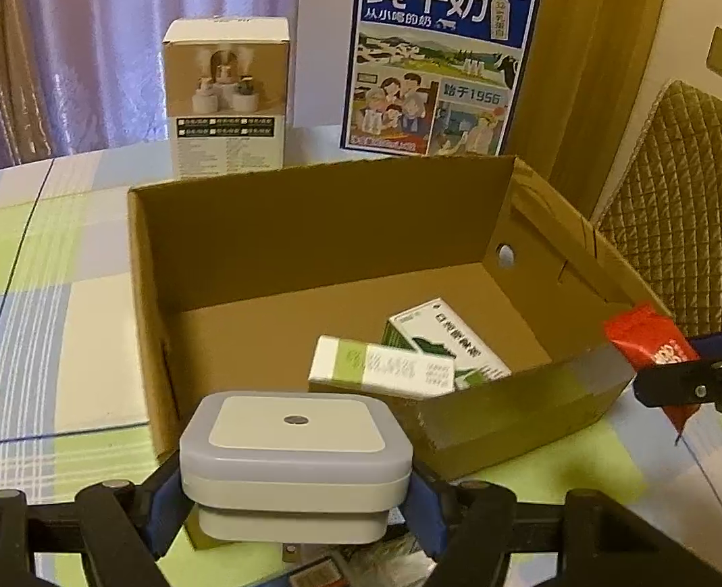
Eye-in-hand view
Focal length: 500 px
Along the viewing direction, how far away is the cardboard box near [510, 410], in metres? Roughly is fine. Just the number. It may not be in the frame, in which case answer 'can't see it'.
0.25
How far does the camera sit from pixel [716, 465], in metres? Roughly is fine. Just the number.
0.34
